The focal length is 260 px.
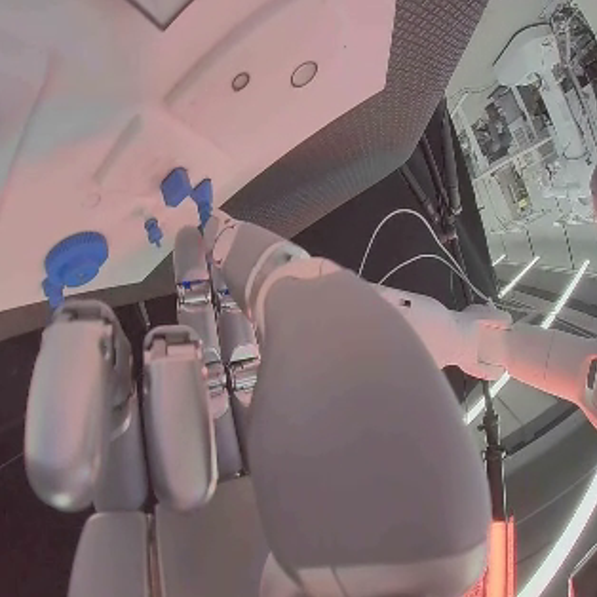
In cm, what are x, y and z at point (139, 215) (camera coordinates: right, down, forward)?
(-15.0, -6.5, 21.2)

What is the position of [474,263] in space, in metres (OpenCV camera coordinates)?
(0.956, -0.165, 1.208)

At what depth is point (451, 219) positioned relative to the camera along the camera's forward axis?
626 millimetres

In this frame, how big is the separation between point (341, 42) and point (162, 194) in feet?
0.577

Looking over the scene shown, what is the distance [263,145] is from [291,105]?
0.048 metres

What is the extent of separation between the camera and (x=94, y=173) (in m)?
0.133

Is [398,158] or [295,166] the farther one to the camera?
[398,158]

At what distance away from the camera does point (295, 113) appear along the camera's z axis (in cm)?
21.1

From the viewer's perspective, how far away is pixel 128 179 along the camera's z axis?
0.160 meters

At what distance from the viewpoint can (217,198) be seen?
280mm

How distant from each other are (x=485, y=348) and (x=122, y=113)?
550 mm

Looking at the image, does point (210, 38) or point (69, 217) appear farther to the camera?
point (69, 217)

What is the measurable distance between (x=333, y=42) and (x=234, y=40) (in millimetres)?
78

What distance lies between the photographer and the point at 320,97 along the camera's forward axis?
20.7 centimetres

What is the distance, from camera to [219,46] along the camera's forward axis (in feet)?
0.368

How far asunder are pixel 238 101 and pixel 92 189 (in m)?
0.117

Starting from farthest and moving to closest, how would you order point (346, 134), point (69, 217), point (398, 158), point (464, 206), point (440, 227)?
point (464, 206), point (440, 227), point (398, 158), point (346, 134), point (69, 217)

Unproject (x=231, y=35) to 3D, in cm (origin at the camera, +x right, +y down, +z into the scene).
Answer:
(-3.5, -11.5, 10.9)

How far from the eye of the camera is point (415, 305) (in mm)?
363

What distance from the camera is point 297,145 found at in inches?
10.88

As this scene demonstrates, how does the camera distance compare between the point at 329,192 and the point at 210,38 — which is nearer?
the point at 210,38

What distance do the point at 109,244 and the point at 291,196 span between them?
0.978 feet

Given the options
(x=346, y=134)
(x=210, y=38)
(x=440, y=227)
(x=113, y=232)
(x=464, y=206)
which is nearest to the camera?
(x=210, y=38)
